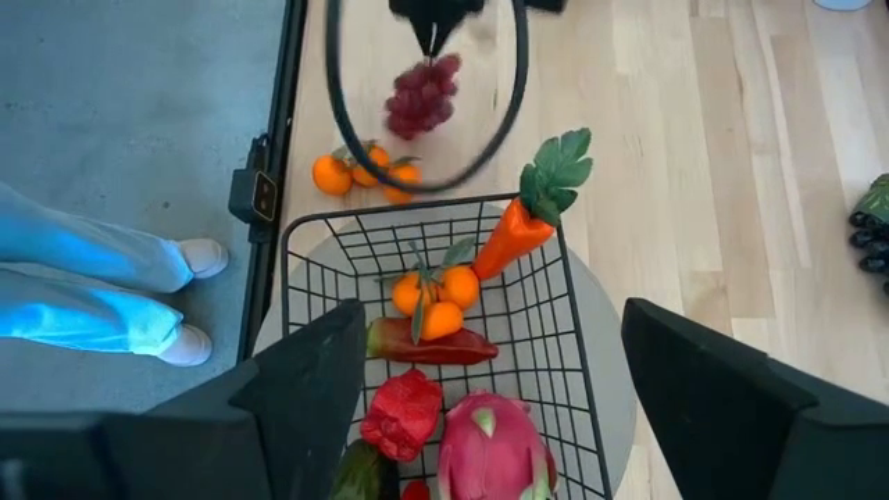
- the red pepper at <432, 345> L-R distance from jaws: 20 millimetres left
- end effector tip to the dragon fruit at <485, 445> distance: 265 millimetres
- forward reach from the fingertips to the red pepper at <432, 345>: 269 millimetres
